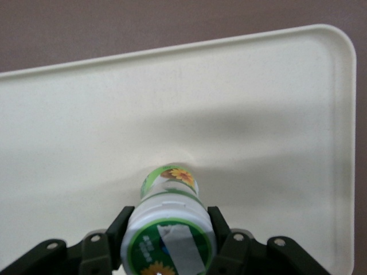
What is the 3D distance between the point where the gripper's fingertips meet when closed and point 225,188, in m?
0.081

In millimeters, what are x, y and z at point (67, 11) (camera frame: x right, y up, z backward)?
(-100, 108, -186)

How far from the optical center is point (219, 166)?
0.703 ft

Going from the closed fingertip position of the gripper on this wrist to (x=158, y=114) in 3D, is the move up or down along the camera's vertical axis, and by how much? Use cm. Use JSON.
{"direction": "up", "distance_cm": 7.5}

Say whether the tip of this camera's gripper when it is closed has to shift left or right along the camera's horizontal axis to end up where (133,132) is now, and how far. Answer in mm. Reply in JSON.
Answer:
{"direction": "left", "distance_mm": 39}

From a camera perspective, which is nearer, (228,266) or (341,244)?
(228,266)

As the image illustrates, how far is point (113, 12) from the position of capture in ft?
0.612

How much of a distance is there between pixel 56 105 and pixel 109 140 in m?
0.056

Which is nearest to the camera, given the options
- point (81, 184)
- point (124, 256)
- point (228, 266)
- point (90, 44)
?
point (228, 266)

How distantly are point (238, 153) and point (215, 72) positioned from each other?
0.078 m

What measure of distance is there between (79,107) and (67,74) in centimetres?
3.0

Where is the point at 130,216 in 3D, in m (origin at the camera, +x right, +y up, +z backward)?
(-0.034, -0.048, -0.134)

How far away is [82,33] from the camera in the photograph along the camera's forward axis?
189 millimetres

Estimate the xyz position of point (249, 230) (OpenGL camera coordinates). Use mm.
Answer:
(66, -97, -229)

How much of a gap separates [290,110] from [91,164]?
0.194 meters

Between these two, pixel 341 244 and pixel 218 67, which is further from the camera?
pixel 341 244

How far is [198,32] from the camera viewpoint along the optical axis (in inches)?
7.53

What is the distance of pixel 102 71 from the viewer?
19.5 cm

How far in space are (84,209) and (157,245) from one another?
0.134 meters

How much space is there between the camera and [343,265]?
23.6cm

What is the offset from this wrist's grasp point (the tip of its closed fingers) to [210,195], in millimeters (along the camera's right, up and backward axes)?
(34, -4, -65)

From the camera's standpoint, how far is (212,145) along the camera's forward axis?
0.689ft

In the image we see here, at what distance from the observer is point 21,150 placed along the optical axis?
207 mm

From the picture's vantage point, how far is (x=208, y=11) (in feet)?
0.618

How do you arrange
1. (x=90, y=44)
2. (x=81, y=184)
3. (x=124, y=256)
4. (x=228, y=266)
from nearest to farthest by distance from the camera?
(x=228, y=266) → (x=124, y=256) → (x=90, y=44) → (x=81, y=184)

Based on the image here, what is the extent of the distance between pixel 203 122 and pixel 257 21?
0.326 feet

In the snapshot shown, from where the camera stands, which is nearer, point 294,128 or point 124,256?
point 124,256
